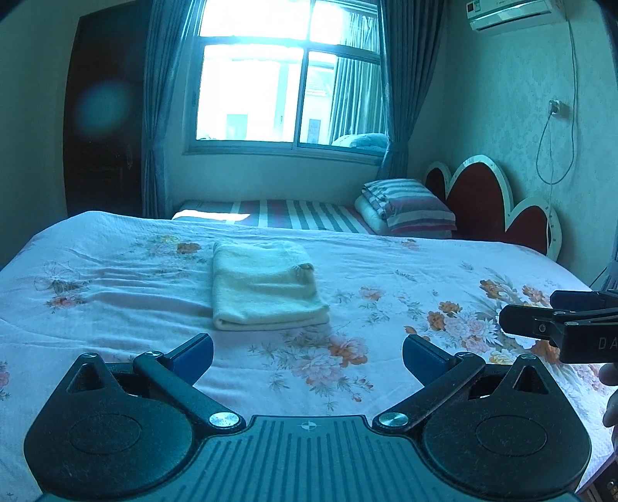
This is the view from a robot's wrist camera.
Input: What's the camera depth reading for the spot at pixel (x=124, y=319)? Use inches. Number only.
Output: 16.2
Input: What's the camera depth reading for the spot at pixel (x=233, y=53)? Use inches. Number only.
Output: 71.5
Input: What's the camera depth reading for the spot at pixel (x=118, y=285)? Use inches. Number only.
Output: 19.6
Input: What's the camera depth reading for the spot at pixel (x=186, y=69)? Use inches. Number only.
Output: 68.7
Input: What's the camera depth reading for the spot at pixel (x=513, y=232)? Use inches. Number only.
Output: 54.9
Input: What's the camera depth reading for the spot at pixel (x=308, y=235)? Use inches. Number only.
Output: 33.2
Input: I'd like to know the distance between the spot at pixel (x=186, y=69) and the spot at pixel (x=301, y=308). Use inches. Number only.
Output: 89.7
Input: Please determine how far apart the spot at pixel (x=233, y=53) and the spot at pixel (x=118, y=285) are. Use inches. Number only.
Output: 87.4
